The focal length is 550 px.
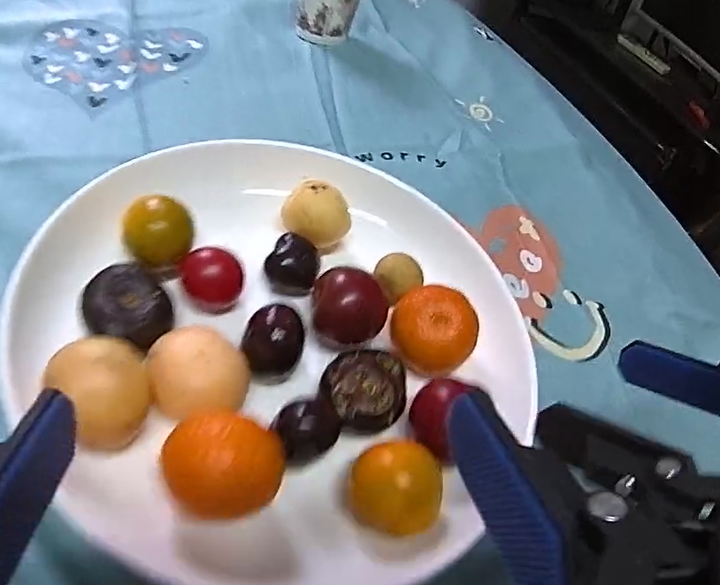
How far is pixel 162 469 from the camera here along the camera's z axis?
18.4cm

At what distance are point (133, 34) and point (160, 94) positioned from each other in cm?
10.0

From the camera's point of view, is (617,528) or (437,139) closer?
(617,528)

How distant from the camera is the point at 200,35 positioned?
1.466 ft

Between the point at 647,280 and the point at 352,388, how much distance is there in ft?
0.915

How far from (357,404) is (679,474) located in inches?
5.71

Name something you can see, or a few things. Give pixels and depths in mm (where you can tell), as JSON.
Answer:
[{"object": "red plum", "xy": [438, 404]}, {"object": "white plate", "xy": [49, 261], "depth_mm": 229}, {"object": "dark plum", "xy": [305, 427], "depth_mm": 215}]

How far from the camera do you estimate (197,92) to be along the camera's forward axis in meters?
0.393

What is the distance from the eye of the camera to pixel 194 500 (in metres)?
0.182

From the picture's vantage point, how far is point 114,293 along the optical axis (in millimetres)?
228

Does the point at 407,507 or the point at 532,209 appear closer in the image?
the point at 407,507

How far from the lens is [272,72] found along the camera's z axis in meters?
0.438

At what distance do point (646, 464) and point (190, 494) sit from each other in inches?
5.92

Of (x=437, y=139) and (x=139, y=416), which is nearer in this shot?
(x=139, y=416)

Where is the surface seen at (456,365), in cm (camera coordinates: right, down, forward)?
(4.9, 3.7, 27.1)

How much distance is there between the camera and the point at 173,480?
18.1 centimetres

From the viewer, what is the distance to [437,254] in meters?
0.320

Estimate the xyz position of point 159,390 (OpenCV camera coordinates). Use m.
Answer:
(-0.081, 0.041, 0.210)
